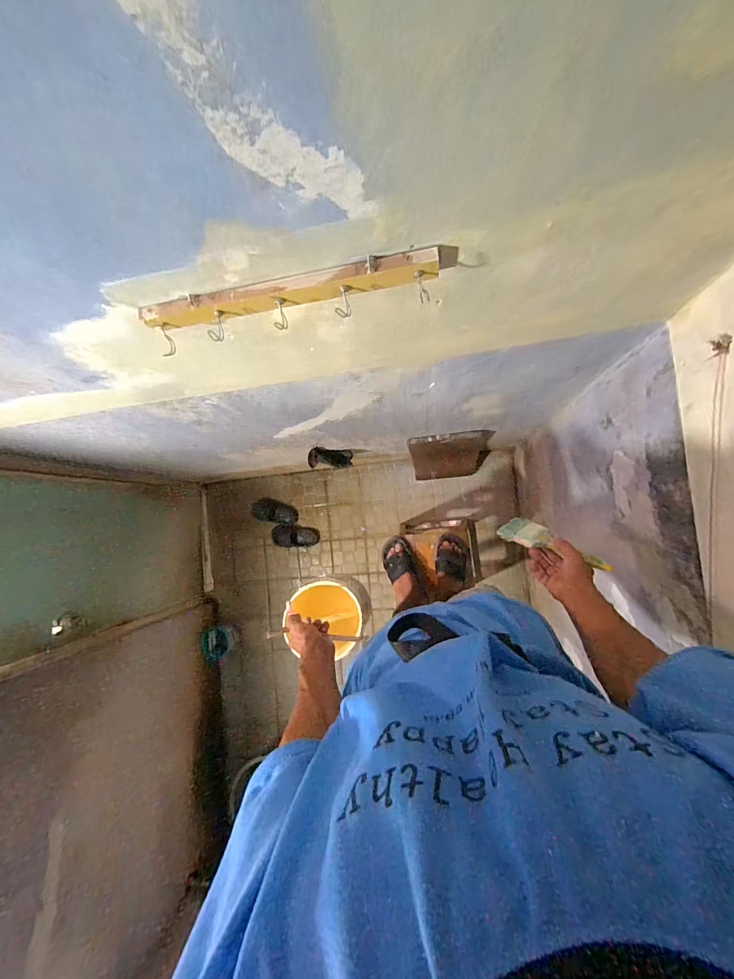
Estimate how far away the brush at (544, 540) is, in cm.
71.3
